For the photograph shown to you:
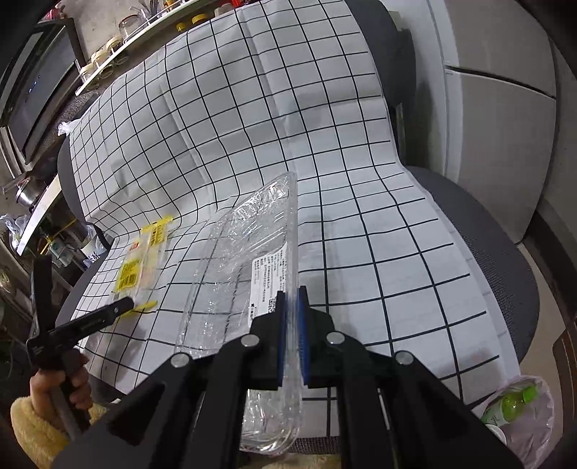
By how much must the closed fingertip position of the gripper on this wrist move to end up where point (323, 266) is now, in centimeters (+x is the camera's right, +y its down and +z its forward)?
(3.3, -1.4, 8.2)

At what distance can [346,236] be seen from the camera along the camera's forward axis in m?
0.232

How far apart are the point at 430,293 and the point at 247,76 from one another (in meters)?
0.367

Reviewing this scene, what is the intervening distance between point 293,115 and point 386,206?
0.650 ft

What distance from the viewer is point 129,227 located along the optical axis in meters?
0.439

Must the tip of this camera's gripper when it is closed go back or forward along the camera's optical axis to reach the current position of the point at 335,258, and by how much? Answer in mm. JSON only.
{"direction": "forward", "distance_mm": 85}

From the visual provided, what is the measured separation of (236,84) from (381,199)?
27.5 cm

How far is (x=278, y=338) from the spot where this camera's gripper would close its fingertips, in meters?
0.048

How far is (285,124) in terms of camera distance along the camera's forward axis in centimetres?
31.5

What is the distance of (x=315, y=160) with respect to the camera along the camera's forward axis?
1.130 feet

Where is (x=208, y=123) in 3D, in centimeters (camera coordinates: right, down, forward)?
(-13.0, -19.7, 31.0)

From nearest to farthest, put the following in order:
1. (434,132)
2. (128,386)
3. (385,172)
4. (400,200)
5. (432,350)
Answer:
1. (432,350)
2. (128,386)
3. (400,200)
4. (385,172)
5. (434,132)

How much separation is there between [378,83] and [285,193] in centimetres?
23.7

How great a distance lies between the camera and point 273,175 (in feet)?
1.200

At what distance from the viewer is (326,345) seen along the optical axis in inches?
2.92

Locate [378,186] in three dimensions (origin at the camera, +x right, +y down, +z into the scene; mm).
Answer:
(126, -79, 284)

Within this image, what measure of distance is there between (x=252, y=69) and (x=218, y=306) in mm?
334

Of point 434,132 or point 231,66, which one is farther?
point 434,132

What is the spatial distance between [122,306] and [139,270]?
0.315 feet

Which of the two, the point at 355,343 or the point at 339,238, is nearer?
the point at 355,343

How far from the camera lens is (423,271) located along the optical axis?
169 mm

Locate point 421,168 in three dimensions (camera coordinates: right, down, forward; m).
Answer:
(0.206, -0.115, 0.284)

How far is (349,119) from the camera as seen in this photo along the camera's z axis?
0.299 metres

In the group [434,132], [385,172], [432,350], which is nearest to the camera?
[432,350]

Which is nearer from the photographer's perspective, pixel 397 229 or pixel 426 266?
pixel 426 266

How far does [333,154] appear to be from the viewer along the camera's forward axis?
13.23 inches

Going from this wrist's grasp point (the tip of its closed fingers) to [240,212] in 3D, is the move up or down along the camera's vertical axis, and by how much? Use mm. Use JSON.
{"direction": "up", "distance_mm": 72}
